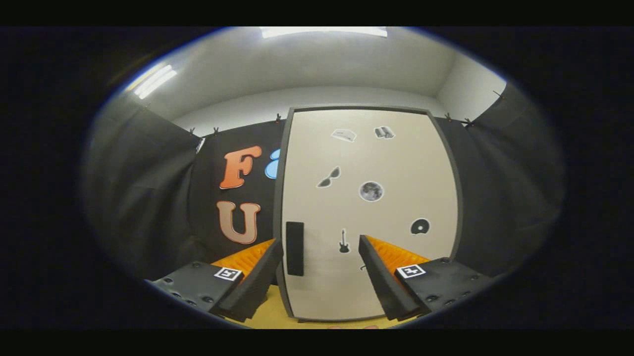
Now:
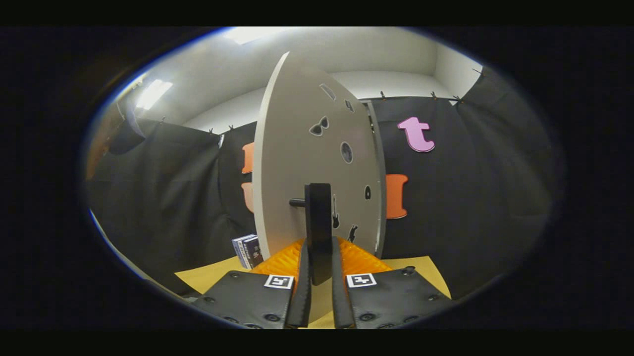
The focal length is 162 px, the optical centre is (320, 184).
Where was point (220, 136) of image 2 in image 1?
[200, 139]
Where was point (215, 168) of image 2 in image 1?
[189, 176]
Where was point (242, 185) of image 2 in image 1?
[219, 203]
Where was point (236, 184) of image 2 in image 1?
[209, 201]
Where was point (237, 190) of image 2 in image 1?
[212, 208]
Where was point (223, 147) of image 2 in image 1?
[200, 153]
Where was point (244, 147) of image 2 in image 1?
[227, 156]
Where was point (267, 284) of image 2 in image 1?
on the gripper
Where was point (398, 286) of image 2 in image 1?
on the gripper
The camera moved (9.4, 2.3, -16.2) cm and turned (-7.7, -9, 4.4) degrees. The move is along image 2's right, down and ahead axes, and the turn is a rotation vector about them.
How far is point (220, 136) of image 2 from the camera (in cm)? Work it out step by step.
Match in image 1: (200, 139)
Lens distortion: too large to triangulate
Depth ≈ 133.0 cm
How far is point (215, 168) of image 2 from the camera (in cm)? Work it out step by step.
Match in image 1: (189, 176)
Lens distortion: too large to triangulate
Depth ≈ 124.6 cm
